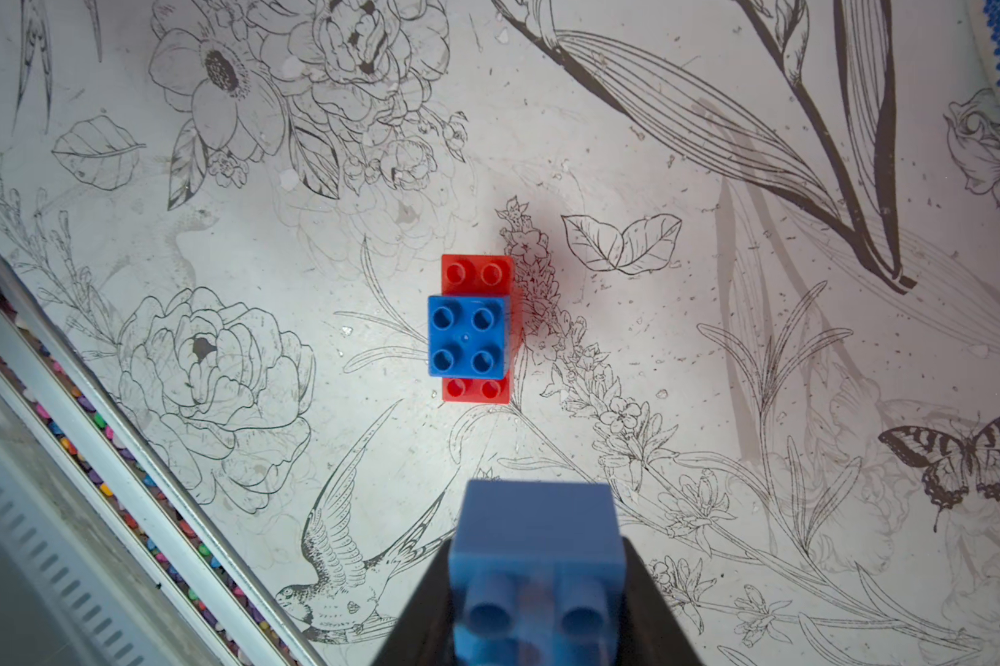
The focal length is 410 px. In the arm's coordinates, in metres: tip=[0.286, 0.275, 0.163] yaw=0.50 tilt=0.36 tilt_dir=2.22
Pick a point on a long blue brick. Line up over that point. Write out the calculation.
Long blue brick: pixel (540, 526)
Spot straight below the gripper: (537, 564)
Offset right in the image ≈ 0.001 m
Offset up in the image ≈ 0.017 m
Image right, in the arm's axes = (cos(yaw), sin(yaw)) = (cos(0.50), sin(0.50)) = (0.878, 0.479)
Image up, in the arm's axes = (-sin(yaw), cos(yaw)) = (-0.479, 0.878)
Move = offset right × image right + offset up × image up = 0.001 × (0.878, 0.479) + 0.017 × (-0.479, 0.878) = (-0.007, 0.015) m
Goal = tip + move = (0.286, 0.275) + (-0.007, 0.015) = (0.279, 0.290) m
Length of the move = √((-0.007)² + 0.015²) = 0.017 m
Lined up before moving (within 0.02 m)? 0.017 < 0.02, so yes
